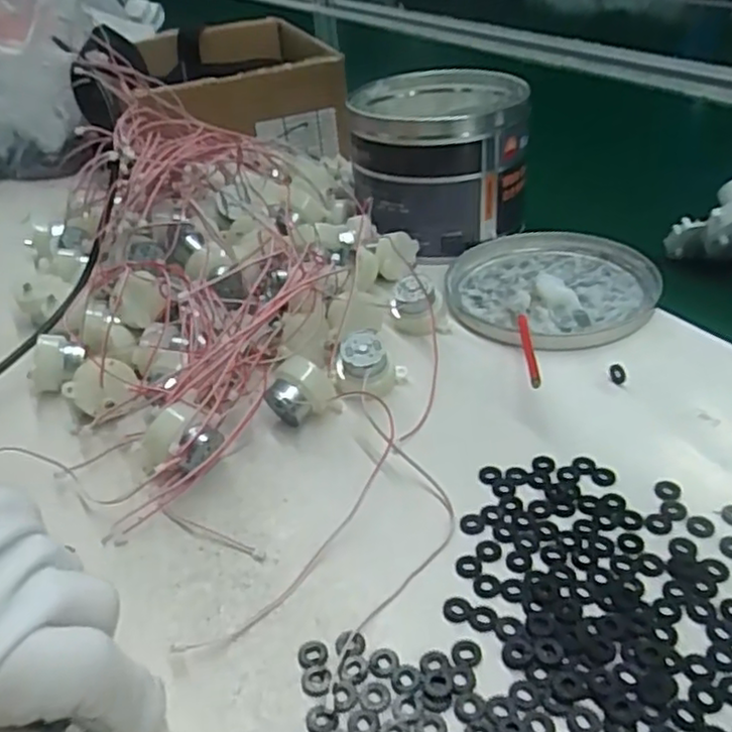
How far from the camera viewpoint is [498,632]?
253 mm

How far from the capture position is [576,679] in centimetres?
23.4

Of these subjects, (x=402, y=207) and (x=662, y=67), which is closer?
(x=402, y=207)

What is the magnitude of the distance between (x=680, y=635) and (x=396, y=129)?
0.337 meters

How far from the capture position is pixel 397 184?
1.539 feet

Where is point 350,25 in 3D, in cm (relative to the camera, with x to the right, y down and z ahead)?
(-3.4, -73.2, 149.1)

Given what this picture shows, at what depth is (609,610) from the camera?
25.5cm

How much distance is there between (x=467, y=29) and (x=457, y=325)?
1.022 meters

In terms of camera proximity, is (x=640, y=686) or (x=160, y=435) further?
(x=160, y=435)

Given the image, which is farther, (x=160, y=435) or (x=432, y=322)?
(x=432, y=322)

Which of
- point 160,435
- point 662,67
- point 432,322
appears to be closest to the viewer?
point 160,435

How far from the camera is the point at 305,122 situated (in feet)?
1.976

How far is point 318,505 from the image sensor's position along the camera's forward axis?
312mm

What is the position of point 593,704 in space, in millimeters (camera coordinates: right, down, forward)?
(75, 111, 228)

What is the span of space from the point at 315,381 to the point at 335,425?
3.0 centimetres

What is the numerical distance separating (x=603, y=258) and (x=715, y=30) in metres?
1.197

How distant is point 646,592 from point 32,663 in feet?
0.688

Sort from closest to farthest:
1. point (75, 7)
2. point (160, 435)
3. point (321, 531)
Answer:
point (321, 531), point (160, 435), point (75, 7)

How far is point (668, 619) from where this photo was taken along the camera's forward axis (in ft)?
0.825

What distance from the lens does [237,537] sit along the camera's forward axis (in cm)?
30.0

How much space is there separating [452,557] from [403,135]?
28.5cm

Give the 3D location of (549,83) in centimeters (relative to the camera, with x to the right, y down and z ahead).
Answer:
(26.1, -40.3, 98.9)

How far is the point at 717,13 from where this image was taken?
1334mm
